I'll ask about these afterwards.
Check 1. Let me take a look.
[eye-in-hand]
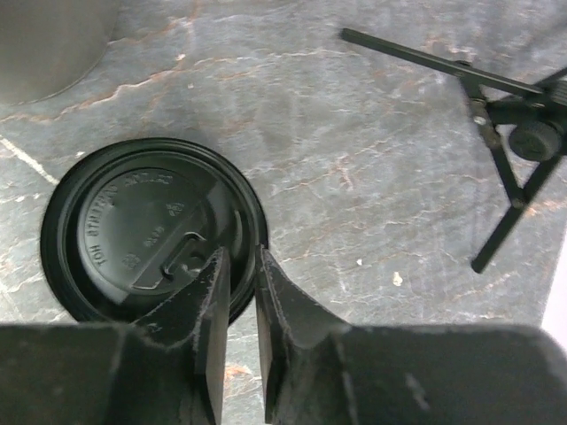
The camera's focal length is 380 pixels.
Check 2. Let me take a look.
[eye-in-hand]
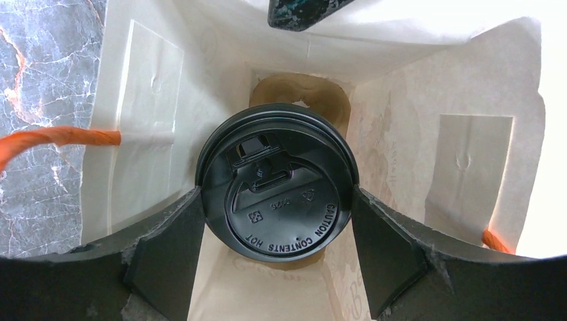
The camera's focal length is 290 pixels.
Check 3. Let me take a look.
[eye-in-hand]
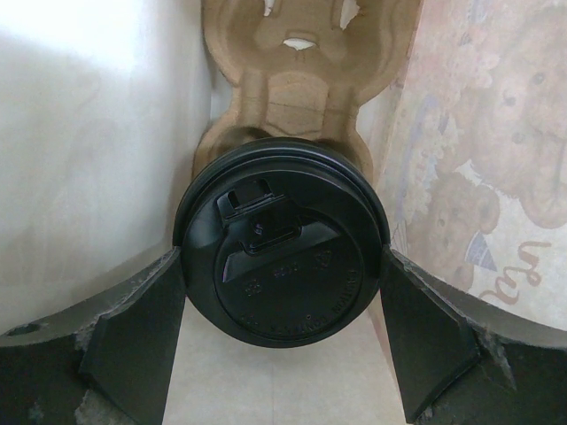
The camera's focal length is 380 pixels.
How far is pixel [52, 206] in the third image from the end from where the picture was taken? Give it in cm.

15.4 centimeters

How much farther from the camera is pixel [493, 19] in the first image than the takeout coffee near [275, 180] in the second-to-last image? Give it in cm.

10.8 centimeters

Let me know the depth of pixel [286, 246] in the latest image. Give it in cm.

14.1 centimeters

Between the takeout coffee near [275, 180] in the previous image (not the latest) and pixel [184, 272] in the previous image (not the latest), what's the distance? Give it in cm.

5.7 centimeters

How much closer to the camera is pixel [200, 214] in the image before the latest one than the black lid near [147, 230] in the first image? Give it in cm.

3.4 centimeters

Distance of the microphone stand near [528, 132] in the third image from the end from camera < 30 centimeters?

Yes

